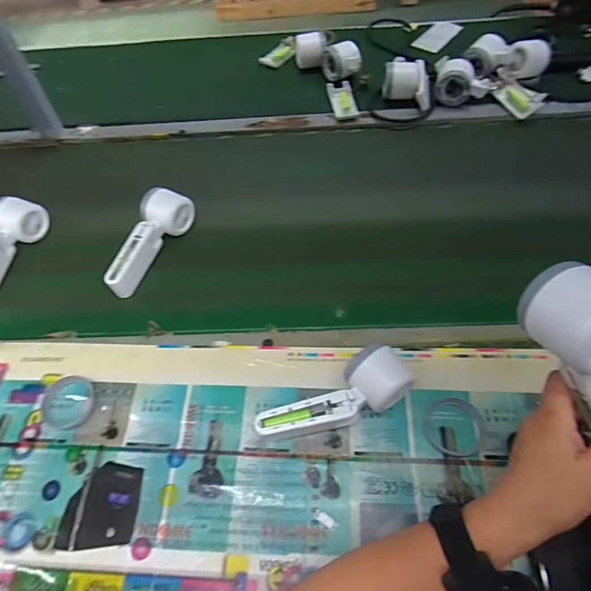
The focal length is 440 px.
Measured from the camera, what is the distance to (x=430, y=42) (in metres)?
0.874

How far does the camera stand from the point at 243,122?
30.86 inches

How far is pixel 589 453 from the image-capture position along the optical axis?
297mm

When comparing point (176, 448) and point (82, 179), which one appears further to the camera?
point (82, 179)

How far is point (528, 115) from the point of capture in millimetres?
708

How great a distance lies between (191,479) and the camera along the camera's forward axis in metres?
0.442

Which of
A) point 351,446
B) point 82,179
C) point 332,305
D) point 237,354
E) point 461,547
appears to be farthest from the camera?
point 82,179

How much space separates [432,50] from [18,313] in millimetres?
872

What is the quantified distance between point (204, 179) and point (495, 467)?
575 millimetres

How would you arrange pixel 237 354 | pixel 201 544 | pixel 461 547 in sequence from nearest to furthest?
pixel 461 547 → pixel 201 544 → pixel 237 354

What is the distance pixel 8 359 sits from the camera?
536 mm

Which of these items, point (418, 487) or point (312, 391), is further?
point (312, 391)

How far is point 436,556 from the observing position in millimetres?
310

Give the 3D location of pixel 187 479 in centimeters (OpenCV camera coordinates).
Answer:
(-11.0, 18.6, 44.3)

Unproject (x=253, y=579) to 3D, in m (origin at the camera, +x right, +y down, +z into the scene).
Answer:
(-0.037, 0.254, 0.391)

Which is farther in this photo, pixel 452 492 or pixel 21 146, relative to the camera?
pixel 21 146

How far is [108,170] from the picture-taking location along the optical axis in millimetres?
740

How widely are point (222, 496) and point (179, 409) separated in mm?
106

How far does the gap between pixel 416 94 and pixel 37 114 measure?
2.120ft

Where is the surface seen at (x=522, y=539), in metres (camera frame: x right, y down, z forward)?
(0.155, 0.167, 0.299)

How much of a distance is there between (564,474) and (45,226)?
2.310 ft

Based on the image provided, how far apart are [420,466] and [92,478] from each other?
334mm

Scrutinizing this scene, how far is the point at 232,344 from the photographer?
52.6 centimetres
